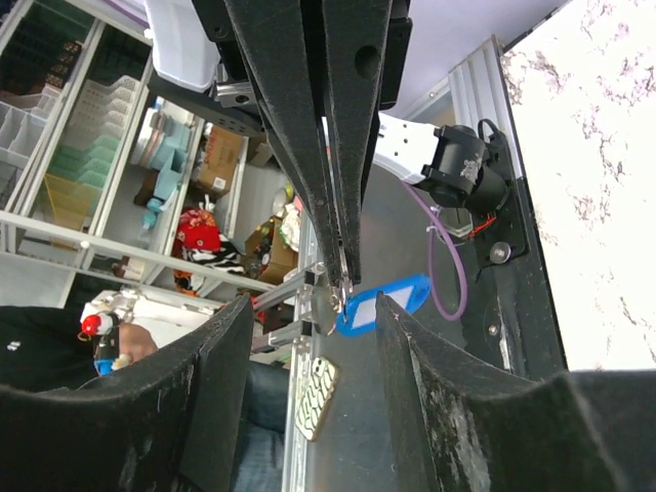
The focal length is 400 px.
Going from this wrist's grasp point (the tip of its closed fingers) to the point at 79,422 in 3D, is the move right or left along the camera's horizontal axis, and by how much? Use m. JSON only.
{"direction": "left", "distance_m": 0.024}

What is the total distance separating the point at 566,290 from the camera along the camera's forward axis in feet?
1.47

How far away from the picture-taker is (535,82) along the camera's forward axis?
0.56 meters

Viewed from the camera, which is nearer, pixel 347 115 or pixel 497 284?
pixel 347 115

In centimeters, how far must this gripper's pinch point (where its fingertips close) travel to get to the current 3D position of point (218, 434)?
6.2

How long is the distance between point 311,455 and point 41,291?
196.4cm

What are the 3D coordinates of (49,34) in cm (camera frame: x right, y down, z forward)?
(-151.9, -115.6, 215.1)

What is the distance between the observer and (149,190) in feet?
7.60

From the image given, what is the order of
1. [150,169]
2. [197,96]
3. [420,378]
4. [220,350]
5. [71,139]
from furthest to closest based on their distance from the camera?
[150,169] → [71,139] → [197,96] → [220,350] → [420,378]

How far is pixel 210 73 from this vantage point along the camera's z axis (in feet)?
1.25

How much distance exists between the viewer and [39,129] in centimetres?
191.1

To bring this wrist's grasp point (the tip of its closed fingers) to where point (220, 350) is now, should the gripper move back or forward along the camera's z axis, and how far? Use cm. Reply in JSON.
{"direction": "back", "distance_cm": 5.1}

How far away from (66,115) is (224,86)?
2.24 metres

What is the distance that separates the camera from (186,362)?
8.4 cm

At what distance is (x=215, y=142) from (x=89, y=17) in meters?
0.98

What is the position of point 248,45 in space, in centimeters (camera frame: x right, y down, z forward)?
(-2.3, -5.7, 11.2)

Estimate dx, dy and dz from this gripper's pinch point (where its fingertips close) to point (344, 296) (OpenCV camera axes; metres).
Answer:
(0.011, -0.002, 0.001)

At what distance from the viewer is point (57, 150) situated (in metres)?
1.97

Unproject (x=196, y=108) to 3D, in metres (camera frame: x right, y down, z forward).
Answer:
(-0.141, -0.146, 0.418)

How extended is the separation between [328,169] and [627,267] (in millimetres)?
406

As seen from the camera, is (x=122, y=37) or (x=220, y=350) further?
(x=122, y=37)

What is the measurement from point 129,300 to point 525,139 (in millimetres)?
922

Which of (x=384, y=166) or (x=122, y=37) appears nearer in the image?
(x=384, y=166)

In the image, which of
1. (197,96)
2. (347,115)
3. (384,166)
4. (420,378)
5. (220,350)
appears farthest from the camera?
(384,166)

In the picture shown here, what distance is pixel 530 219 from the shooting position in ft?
1.67

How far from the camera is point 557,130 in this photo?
1.688 feet

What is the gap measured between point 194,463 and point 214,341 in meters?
0.03
